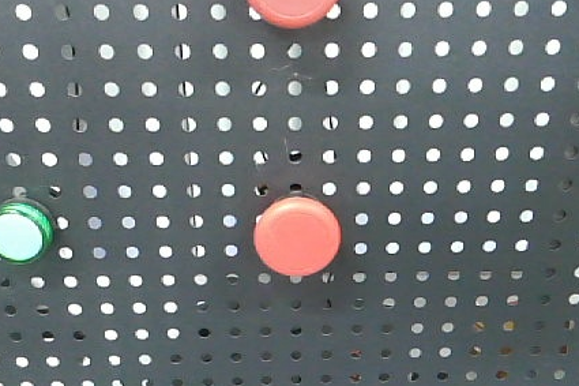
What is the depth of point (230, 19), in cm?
27.9
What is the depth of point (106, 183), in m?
0.31
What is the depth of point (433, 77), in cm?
29.2
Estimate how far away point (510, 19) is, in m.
0.28
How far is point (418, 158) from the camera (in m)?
0.31
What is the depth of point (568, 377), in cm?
36.7
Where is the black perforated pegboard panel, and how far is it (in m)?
(192, 251), 0.325 m
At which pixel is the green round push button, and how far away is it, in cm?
(17, 231), 30.4 cm
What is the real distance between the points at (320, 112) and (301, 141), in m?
0.01
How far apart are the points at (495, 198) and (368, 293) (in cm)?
7.7
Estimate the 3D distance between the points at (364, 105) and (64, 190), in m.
0.14
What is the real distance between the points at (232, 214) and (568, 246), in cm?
16.6
